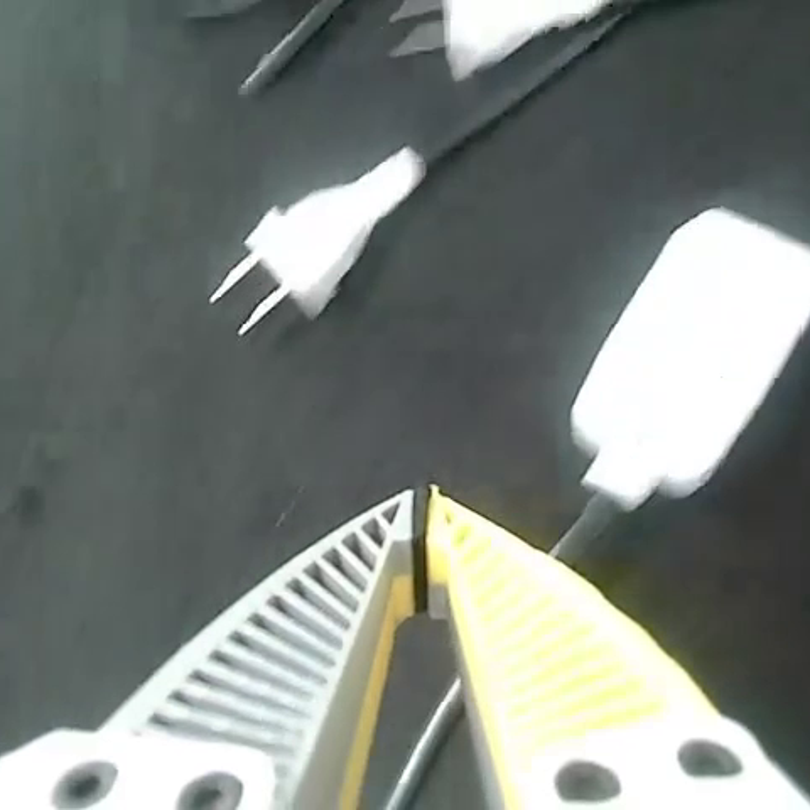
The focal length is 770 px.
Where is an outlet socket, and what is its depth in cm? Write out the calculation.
Pixel: (706, 355)
Opposite edges: (619, 316), (760, 403)
Span in the image = √((760 − 619)² + (403 − 316)²) = 166 px
True span ≈ 3.3 cm
Distance from the camera = focal length × true span / span in the image = 770 × 3.3 / 166 = 15.3 cm
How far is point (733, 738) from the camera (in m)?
0.077
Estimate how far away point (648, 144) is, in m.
0.189
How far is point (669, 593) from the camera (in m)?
0.155
